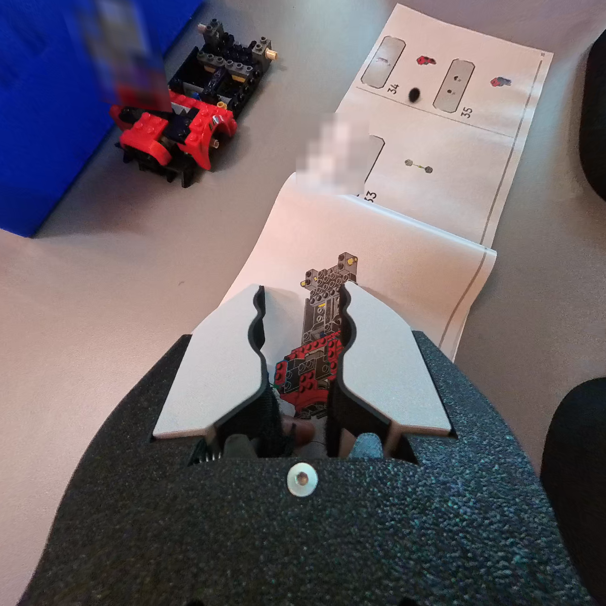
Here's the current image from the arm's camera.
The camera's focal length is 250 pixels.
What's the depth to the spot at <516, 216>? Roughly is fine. Along the camera's viewing axis, the spot at <516, 216> is 6 inches out.
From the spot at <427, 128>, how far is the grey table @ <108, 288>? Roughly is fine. The actual distance between the spot at <427, 128> and the grey table @ <108, 288> is close to 9 inches.
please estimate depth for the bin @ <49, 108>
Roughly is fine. The distance between the lens and the bin @ <49, 108> is 6 inches.
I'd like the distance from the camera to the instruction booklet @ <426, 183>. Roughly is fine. Along the camera's viewing axis, the instruction booklet @ <426, 183> is 7 inches out.
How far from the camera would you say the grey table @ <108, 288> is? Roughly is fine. Relative to the camera, the grey table @ <108, 288> sits at a depth of 6 inches.
